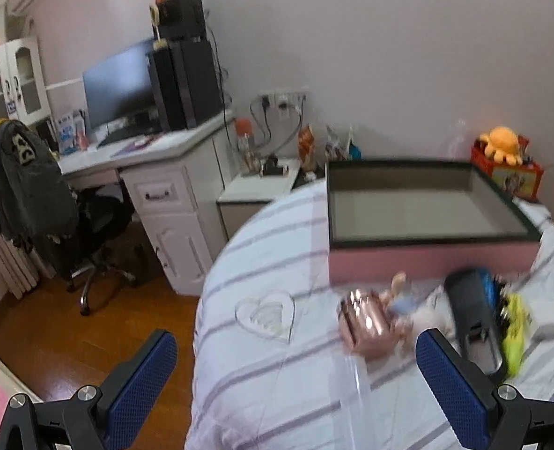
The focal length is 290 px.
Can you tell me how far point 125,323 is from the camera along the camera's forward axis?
48.10 inches

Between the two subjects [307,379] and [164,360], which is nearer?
[164,360]

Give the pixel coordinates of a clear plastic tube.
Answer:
(360,422)

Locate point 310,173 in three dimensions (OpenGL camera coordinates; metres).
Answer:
(0.150, 0.239, -1.305)

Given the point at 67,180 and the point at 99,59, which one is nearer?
the point at 67,180

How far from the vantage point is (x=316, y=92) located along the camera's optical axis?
1.196m

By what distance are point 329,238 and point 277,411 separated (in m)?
0.180

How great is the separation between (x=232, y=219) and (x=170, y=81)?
2.057ft

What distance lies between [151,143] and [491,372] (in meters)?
1.159

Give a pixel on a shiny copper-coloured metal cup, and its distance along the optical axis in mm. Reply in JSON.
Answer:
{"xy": [365, 326], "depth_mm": 223}

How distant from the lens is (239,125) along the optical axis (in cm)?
118.5

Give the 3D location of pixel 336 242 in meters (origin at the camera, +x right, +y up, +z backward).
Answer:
(0.061, -0.018, -0.296)

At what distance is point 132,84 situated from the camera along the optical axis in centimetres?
116.9

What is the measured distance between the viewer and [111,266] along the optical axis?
1433 millimetres

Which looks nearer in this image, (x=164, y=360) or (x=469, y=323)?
(x=164, y=360)

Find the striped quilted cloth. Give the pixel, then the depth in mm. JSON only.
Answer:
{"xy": [273, 389], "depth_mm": 219}

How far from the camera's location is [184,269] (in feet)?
4.019

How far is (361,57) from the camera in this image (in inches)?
41.62

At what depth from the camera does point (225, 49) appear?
45.93 inches

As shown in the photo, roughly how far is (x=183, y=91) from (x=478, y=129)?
4.230 ft
